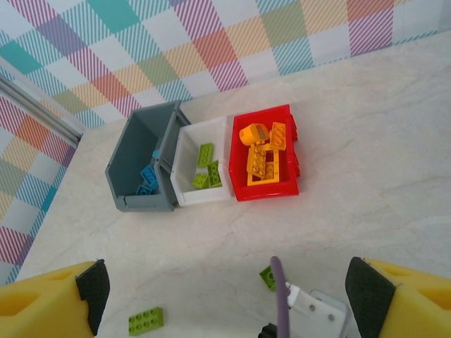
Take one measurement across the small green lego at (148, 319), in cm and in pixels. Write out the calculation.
True size ≈ 6.7 cm
Endpoints: (129, 326), (163, 315)
Size in pixels = √((163 − 129)² + (326 − 315)²) = 36 px
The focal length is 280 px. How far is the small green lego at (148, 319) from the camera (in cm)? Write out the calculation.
Depth = focal length × true size / size in pixels = 280 × 6.7 / 36 = 52.1 cm
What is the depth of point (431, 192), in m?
0.43
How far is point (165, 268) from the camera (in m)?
0.56
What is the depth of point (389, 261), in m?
0.41
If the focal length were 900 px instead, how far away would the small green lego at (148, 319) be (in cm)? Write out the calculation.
Depth = focal length × true size / size in pixels = 900 × 6.7 / 36 = 167.5 cm
